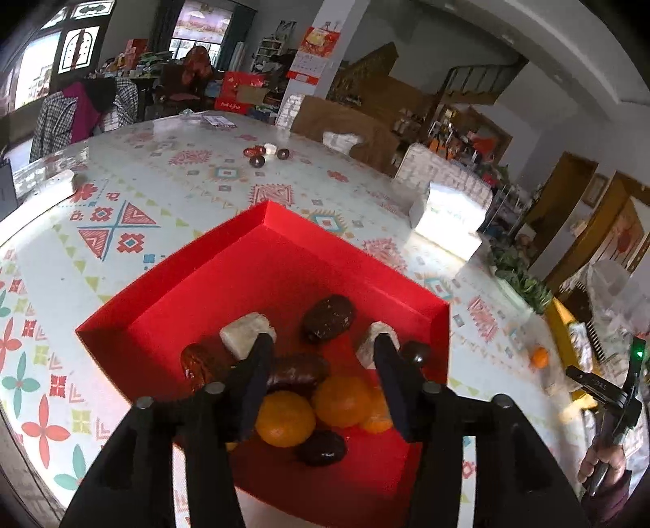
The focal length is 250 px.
Operator: From this vantage point, how far off is the surface at (184, 87)? Round it. Don't use digits.
Robot: Seven feet.
Operator: From this vantage point, how far off is the surface at (350, 162)? Round it. Don't use digits.
Robot: Two feet.
Operator: From this vantage point, how far off is the surface at (525, 169)? Round it. Don't use digits.
Robot: Ten feet.
Operator: From this vantage point, how far off is the surface at (382, 103)? Round it. Don't use digits.
Robot: Ten feet.
Operator: From this vantage point, how far off is the surface at (369, 97)? Round it. Don't use digits.
Robot: Ten feet.
Operator: Farther one, the surface at (385, 412) or the surface at (385, 315)?
Robot: The surface at (385, 315).
